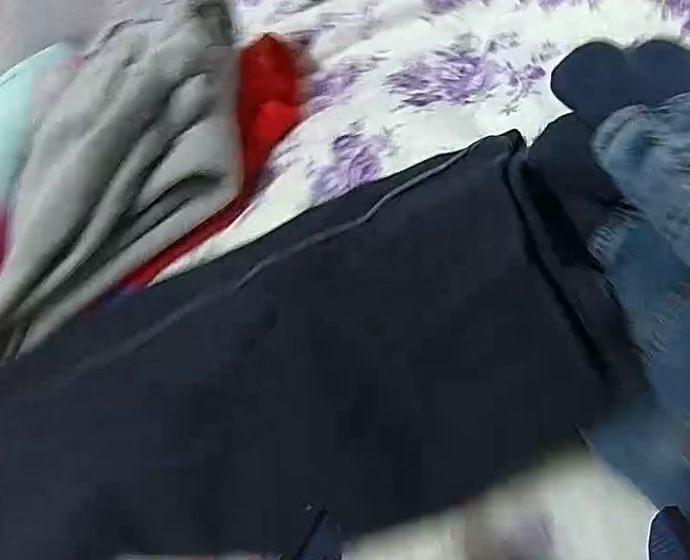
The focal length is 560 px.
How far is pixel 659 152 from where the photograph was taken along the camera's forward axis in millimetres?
120

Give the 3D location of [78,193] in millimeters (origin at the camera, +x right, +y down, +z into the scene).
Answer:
(-152, -53, 284)

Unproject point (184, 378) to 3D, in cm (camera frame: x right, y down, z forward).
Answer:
(-6.2, 3.5, 20.3)

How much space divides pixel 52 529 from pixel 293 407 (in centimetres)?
14.0

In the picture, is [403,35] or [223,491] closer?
[223,491]

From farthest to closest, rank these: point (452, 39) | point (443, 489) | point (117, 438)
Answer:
1. point (452, 39)
2. point (117, 438)
3. point (443, 489)

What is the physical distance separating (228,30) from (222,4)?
0.025 m

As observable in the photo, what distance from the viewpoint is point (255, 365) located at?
0.187 m

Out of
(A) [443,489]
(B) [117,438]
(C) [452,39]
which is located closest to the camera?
(A) [443,489]

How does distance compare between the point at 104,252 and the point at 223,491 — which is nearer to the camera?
the point at 223,491

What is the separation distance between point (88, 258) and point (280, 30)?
207 millimetres

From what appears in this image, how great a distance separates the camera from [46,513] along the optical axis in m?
0.212

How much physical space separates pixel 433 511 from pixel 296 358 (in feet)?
0.214

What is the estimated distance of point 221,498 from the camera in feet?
0.573

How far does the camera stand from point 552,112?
0.681 ft

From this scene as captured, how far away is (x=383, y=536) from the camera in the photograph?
0.153m

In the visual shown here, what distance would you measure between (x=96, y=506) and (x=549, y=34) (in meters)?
0.293

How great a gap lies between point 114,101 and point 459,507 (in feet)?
0.881

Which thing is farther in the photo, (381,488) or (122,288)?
(122,288)

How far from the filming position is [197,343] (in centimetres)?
20.9

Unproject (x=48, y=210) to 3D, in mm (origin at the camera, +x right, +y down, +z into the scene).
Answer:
(-172, -45, 283)

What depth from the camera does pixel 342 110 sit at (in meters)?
0.287

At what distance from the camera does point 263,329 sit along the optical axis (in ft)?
0.635
